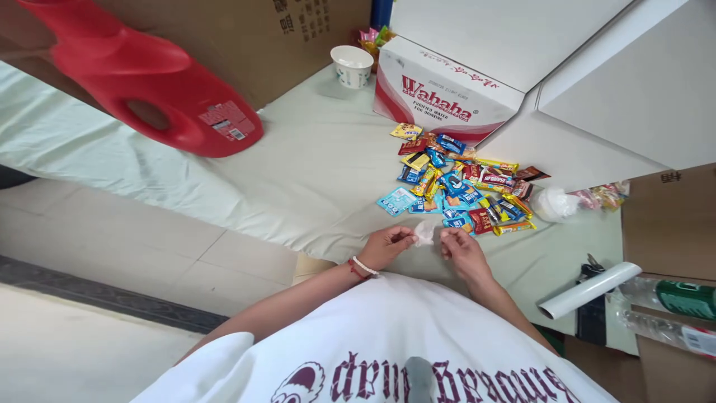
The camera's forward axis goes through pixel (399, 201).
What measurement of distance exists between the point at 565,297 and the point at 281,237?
67.4 cm

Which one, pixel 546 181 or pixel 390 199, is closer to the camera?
pixel 390 199

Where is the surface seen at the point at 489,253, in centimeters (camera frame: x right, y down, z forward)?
(22.9, 17.4, 44.8)

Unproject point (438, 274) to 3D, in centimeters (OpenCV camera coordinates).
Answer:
(9.1, 22.5, 41.4)

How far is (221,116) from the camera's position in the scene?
31.9 centimetres

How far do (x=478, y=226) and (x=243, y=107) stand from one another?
2.028ft

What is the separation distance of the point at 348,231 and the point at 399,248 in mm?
142

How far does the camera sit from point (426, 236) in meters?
0.352

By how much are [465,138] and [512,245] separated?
406mm

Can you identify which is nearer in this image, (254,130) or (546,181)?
(254,130)

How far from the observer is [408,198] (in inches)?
17.72

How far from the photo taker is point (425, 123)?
50.2 centimetres

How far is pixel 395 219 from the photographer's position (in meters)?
0.417

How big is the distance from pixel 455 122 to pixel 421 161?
154mm

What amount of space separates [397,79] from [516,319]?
2.197 feet

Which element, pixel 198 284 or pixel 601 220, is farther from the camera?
pixel 198 284

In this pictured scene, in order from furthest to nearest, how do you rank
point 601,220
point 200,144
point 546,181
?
point 601,220 → point 546,181 → point 200,144

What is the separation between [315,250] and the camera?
37.7 cm

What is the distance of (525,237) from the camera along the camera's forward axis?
47.9cm

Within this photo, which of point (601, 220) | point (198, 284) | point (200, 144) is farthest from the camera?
point (198, 284)

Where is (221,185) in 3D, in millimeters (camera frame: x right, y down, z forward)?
(-375, -45, 372)

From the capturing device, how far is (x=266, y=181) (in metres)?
0.400

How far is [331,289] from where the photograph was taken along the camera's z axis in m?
0.279
